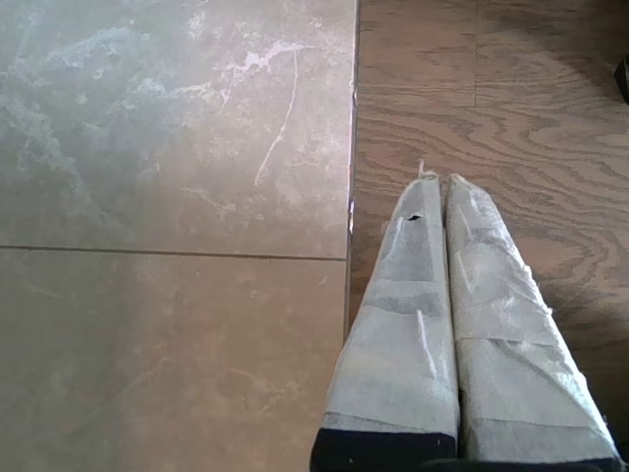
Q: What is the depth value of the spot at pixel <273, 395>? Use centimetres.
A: 60.2 cm.
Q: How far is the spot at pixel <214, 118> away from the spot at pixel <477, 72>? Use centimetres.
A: 29.3 cm.
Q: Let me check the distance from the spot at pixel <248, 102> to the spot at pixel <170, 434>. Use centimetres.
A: 36.6 cm.
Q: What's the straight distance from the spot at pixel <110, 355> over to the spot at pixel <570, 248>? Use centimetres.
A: 50.9 cm.
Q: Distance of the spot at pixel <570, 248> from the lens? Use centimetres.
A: 57.3 cm.
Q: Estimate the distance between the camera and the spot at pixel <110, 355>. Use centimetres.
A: 63.3 cm.
